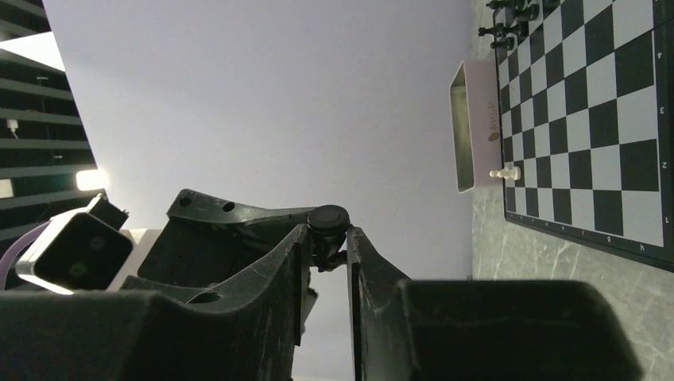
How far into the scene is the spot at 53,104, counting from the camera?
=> It's about 2.466 m away.
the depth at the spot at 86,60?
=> That's 0.740 m.
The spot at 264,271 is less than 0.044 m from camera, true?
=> Nope.
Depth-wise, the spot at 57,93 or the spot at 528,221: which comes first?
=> That would be the spot at 528,221.
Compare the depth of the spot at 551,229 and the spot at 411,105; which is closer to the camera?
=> The spot at 551,229 is closer.
